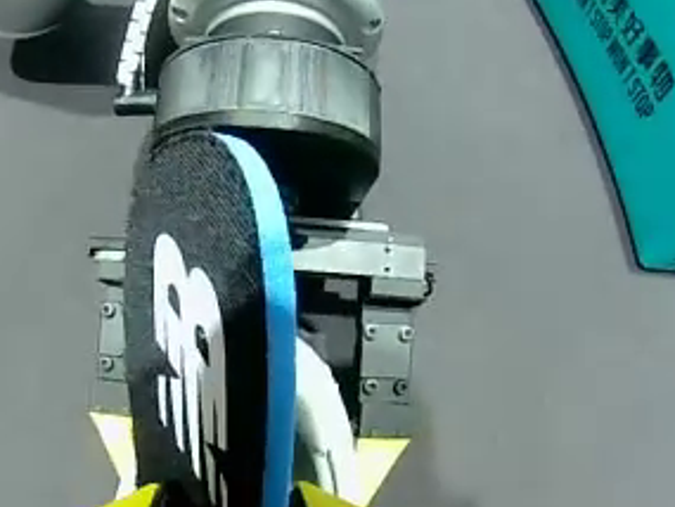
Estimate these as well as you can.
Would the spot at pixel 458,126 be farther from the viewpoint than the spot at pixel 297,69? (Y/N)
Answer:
Y
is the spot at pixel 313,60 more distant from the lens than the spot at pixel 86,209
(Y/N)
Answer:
N
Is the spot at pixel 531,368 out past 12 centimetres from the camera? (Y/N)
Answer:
Y
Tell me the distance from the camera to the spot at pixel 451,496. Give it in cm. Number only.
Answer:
21.9
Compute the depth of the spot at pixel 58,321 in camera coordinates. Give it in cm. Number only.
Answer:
22.4
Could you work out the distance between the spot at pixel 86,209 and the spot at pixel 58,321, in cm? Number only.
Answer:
6.6
